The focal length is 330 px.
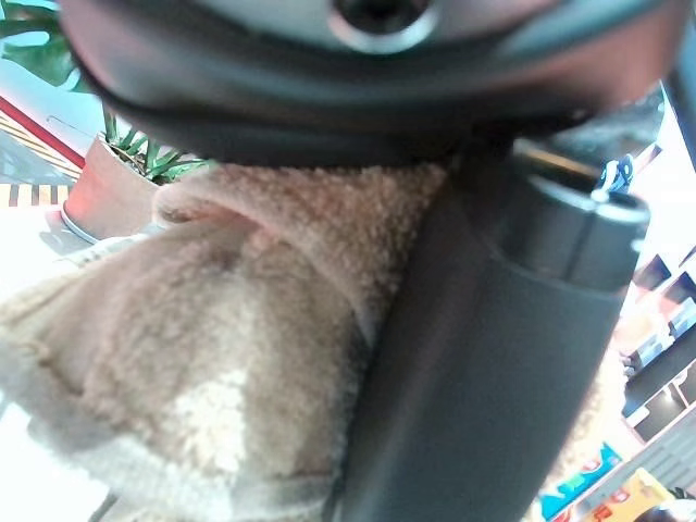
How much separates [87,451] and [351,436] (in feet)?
0.161

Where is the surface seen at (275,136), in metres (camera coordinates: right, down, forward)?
(-0.016, -0.025, 0.061)

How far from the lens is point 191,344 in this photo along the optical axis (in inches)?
2.45

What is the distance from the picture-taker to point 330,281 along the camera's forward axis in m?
0.065

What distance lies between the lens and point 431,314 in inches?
2.37

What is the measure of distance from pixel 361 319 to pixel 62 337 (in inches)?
2.35

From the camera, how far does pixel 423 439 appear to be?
6.1cm

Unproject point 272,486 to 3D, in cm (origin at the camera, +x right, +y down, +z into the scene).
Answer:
(-1.8, 4.2, 6.5)

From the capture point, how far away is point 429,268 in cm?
6.2

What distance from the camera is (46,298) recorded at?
0.229 ft

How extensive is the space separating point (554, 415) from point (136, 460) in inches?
3.02

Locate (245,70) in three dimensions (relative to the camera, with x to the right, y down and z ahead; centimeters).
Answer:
(-1.9, -3.2, 5.2)

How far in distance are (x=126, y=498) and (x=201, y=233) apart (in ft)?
0.169

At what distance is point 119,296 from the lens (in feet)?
0.212

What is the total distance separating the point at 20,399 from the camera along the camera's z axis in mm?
61

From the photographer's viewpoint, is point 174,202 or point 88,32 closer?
point 88,32

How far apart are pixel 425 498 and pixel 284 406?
0.032 m

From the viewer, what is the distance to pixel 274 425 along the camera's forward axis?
0.064 meters
